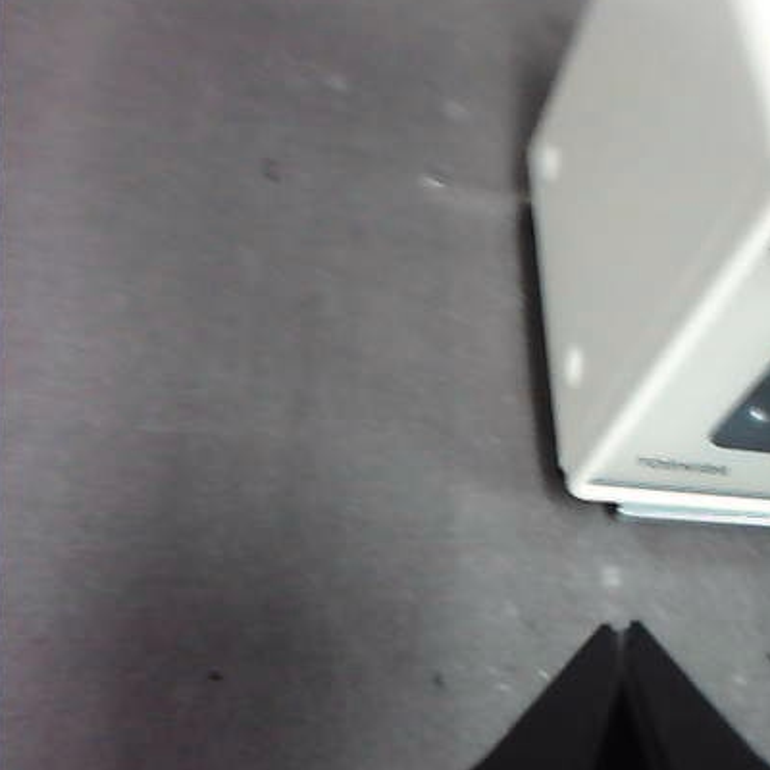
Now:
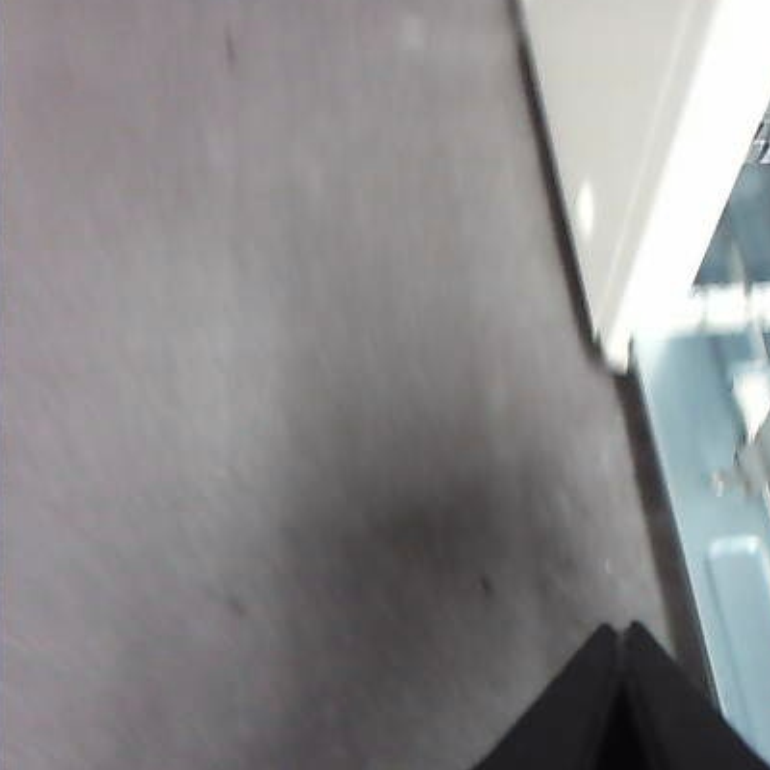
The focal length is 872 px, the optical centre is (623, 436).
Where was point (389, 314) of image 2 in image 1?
[380, 426]
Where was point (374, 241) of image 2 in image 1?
[374, 360]
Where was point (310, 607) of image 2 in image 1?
[282, 679]
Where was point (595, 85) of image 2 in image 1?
[597, 280]
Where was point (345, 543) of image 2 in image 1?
[319, 625]
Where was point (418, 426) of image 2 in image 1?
[395, 529]
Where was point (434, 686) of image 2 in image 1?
[383, 764]
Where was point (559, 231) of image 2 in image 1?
[532, 376]
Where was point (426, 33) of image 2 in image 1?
[438, 187]
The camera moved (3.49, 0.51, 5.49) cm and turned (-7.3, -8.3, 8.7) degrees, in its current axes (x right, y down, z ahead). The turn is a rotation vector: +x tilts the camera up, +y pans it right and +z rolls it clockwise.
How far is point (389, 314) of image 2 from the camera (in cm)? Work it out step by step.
In image 1: (380, 426)
Lens distortion: small
Without the rotation = (380, 426) rotated by (7.3, 8.3, -8.7) degrees = (503, 343)
Parallax in x = 503 − 389 = 114 px
Pixels from centre = 503 − 623 = -120 px
Depth = (focal length × move right − pixels from centre × move ahead) / parallax = (872 × 3.49 − (-120) × 5.49) / 114 = (3043.28 − (-658.8)) / 114 = 3702.08 / 114 = 32.5 cm
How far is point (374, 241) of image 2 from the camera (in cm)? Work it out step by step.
In image 1: (374, 360)
Lens distortion: small
Without the rotation = (374, 360) rotated by (7.3, 8.3, -8.7) degrees = (486, 279)
Parallax in x = 486 − 374 = 112 px
Pixels from centre = 486 − 623 = -137 px
Depth = (focal length × move right − pixels from centre × move ahead) / parallax = (872 × 3.49 − (-137) × 5.49) / 112 = (3043.28 − (-752.13)) / 112 = 3795.41 / 112 = 33.9 cm
